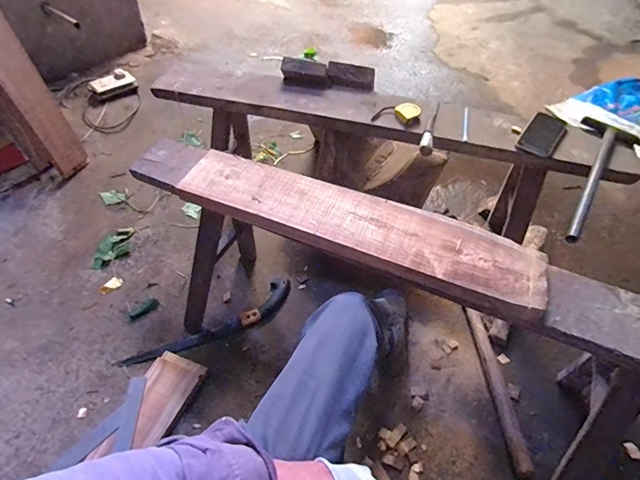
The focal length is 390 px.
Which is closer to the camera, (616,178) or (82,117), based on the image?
(616,178)

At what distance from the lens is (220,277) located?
1.247 m

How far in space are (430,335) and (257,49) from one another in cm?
197.5

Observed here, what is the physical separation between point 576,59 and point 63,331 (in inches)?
106.01

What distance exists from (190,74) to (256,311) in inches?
27.83

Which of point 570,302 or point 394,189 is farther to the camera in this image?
point 394,189

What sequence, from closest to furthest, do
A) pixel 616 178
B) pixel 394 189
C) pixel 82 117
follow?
1. pixel 616 178
2. pixel 394 189
3. pixel 82 117

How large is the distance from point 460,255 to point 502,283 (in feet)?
0.257

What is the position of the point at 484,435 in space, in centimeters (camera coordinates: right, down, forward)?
(40.5, 48.4, 96.4)

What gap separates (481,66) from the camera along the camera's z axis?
2213 millimetres

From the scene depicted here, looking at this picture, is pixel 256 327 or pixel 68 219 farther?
pixel 68 219

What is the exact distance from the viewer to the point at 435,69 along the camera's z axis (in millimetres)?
2196

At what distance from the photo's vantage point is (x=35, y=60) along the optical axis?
1.639 meters

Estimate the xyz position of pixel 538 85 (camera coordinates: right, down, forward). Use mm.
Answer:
(1096, -774, 2052)

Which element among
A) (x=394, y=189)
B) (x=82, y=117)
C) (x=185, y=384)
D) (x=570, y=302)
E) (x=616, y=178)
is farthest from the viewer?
(x=82, y=117)

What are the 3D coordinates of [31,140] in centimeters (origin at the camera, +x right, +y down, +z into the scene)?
(-110.9, -38.2, 145.3)

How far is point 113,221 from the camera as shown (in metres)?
1.324

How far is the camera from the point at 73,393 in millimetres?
982

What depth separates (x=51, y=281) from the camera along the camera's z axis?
47.03 inches

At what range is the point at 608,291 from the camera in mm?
680

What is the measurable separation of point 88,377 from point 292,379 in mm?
748

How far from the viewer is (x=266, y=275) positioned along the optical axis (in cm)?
123.1

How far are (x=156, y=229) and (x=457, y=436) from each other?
1.123 metres
